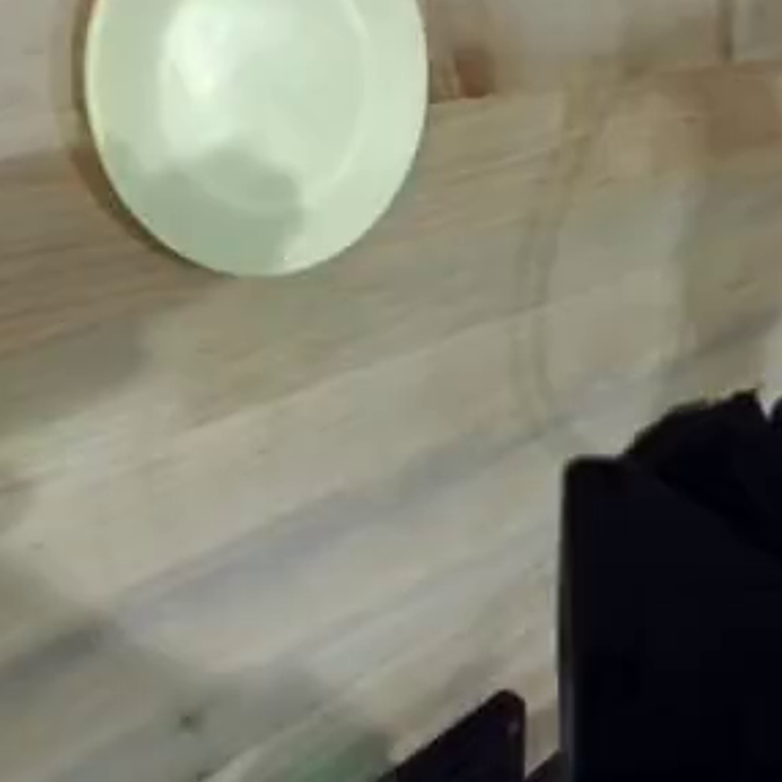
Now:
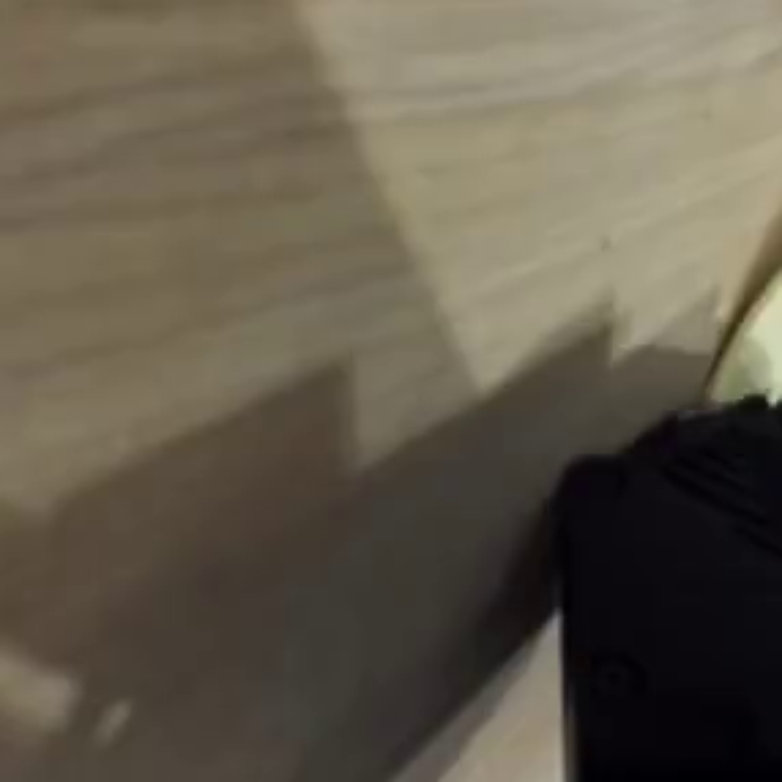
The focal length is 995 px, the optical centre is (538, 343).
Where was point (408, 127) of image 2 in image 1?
out of view
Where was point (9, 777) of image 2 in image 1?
out of view
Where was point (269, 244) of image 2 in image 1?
out of view
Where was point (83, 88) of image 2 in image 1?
out of view
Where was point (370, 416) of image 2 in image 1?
out of view
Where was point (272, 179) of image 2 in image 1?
out of view
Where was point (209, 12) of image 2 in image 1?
out of view
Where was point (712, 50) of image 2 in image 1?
out of view
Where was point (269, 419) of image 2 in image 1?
out of view
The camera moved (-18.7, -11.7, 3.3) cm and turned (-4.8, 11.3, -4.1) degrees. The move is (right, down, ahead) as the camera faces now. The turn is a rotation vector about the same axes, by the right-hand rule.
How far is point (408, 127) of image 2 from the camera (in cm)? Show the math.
Match in image 1: out of view, so can't triangulate
Estimated depth ≈ 9.0 cm
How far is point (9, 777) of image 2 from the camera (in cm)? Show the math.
Match in image 1: out of view, so can't triangulate
Estimated depth ≈ 8.0 cm
